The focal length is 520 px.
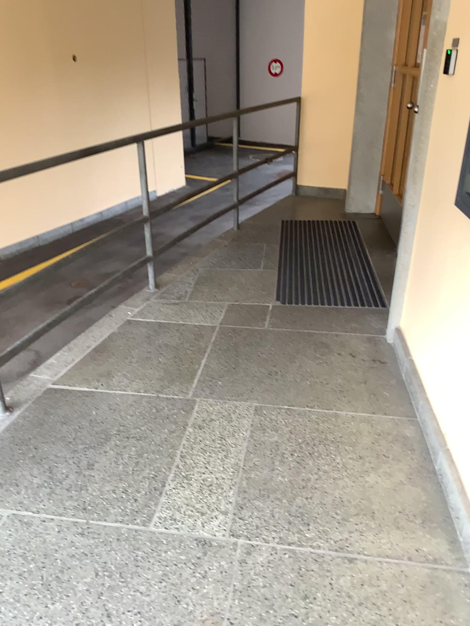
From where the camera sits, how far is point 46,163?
2.19 metres

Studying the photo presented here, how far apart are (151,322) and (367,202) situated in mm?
2600

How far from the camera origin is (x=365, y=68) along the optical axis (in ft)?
13.9

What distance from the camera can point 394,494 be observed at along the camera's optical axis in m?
1.73

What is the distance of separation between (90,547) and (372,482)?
0.94 m

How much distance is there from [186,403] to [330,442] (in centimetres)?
63

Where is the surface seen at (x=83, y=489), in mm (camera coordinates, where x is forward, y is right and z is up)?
(1768, -514, -624)

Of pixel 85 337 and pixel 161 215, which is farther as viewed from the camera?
pixel 161 215

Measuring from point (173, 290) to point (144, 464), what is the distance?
1526 millimetres

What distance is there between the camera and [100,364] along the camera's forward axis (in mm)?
2498

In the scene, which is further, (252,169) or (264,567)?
(252,169)

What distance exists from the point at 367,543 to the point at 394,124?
3416 millimetres

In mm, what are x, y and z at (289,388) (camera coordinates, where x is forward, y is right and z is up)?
(2301, 243, -367)

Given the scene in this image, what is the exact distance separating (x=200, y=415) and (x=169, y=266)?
5.10ft

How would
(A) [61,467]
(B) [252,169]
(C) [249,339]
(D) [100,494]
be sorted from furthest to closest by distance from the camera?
(B) [252,169]
(C) [249,339]
(A) [61,467]
(D) [100,494]

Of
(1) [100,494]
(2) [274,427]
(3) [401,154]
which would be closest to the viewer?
(1) [100,494]

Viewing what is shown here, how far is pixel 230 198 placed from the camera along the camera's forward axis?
427cm

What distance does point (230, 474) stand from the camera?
1829 millimetres

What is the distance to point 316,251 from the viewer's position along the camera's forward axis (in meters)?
3.87

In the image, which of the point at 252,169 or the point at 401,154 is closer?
the point at 401,154

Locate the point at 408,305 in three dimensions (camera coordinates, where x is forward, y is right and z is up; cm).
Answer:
(223, 75, 0)

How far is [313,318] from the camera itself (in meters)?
2.91

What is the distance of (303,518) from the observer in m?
1.65
